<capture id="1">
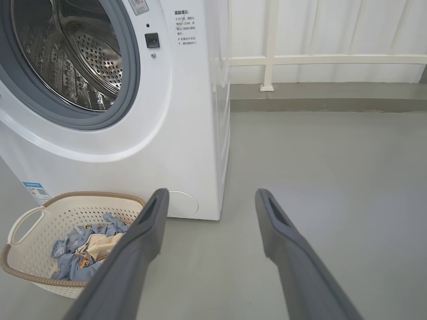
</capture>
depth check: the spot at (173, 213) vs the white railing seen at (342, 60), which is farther That would be the white railing seen at (342, 60).
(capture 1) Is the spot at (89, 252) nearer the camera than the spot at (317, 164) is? yes
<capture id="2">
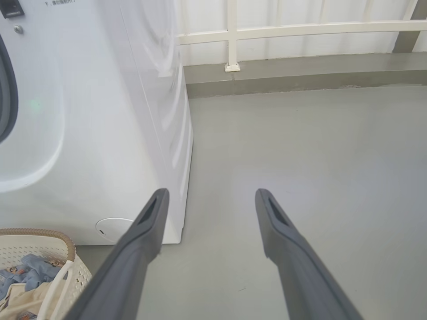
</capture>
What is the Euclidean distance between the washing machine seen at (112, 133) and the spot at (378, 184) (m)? They're about 0.618 m apart.
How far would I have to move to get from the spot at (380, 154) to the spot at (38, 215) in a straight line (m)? Estimated: 0.840 m.
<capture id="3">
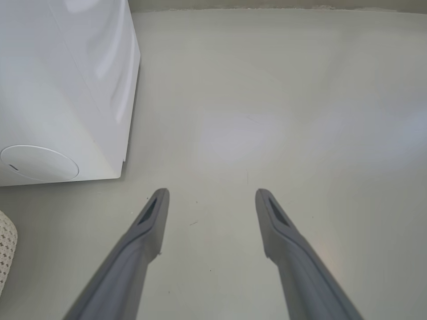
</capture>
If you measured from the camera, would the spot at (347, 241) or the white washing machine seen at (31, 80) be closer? The nearer one is the white washing machine seen at (31, 80).
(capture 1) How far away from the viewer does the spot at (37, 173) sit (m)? 0.544 m, roughly.
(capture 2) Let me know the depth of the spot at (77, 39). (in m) About 0.189 m.
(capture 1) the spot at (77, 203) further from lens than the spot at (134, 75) yes
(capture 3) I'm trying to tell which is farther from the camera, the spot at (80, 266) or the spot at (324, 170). The spot at (324, 170) is the more distant one.
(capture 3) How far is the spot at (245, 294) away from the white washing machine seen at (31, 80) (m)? Around 0.356 m.
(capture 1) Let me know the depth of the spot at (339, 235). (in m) Somewhere near 0.547 m.
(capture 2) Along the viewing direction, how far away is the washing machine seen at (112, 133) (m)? Somewhere near 0.259 m.
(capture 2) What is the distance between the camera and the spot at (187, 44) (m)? Approximately 0.983 m.
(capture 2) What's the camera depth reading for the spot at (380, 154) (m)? That's 0.639 m.
